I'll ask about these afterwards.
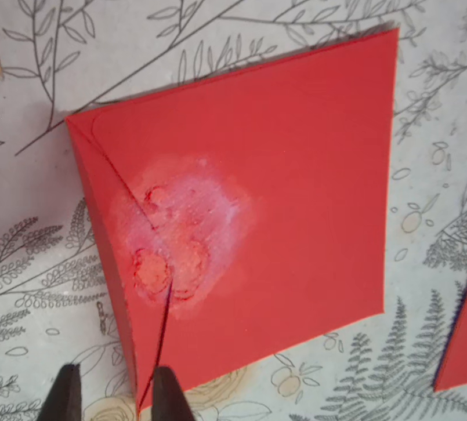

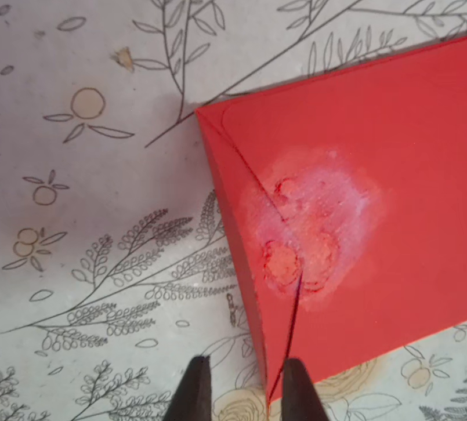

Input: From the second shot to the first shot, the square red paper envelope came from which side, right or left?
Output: Right
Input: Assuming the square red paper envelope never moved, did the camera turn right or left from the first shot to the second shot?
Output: Left
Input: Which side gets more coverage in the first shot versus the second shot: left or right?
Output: Right
